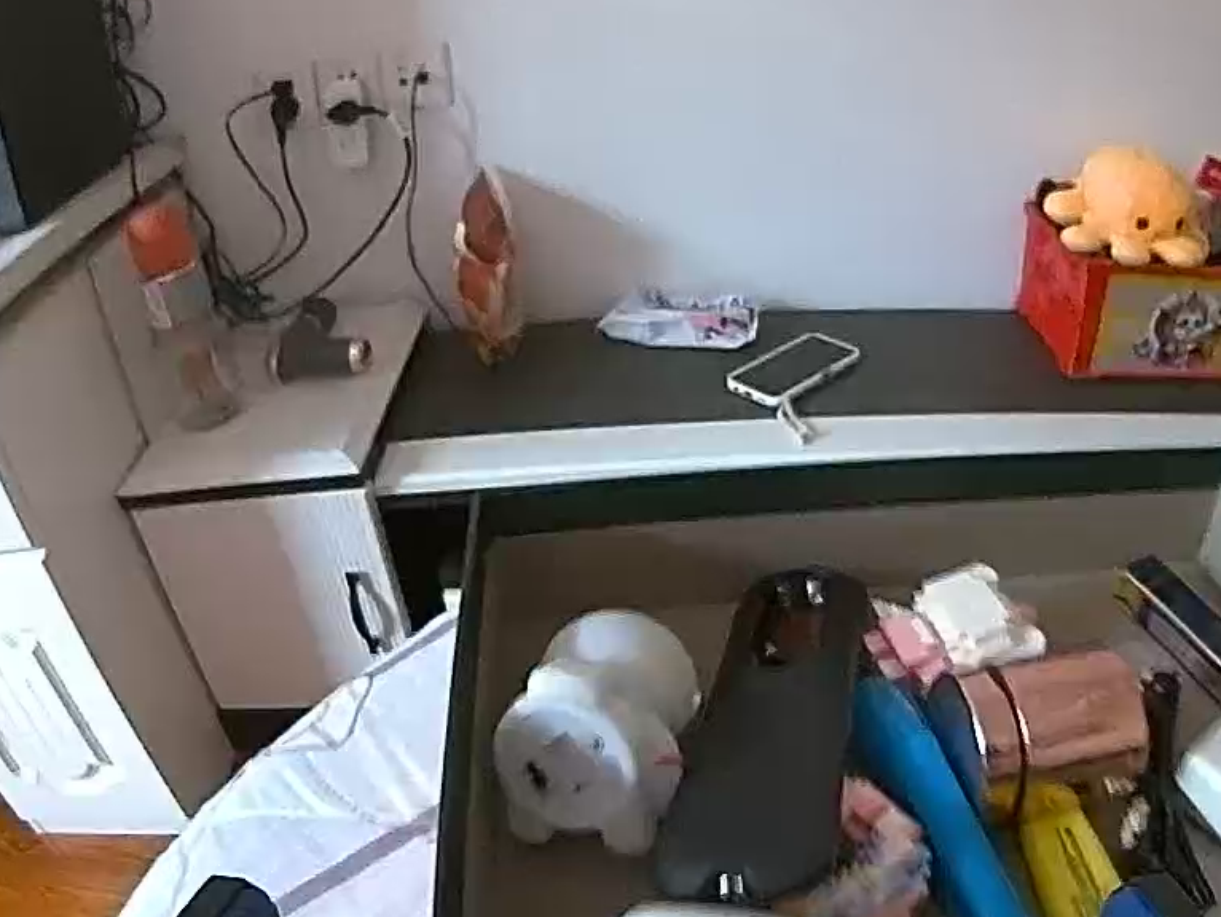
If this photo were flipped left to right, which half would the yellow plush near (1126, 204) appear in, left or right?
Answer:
left
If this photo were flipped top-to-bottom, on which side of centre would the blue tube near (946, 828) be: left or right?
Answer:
right
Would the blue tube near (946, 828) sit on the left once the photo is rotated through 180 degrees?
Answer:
yes
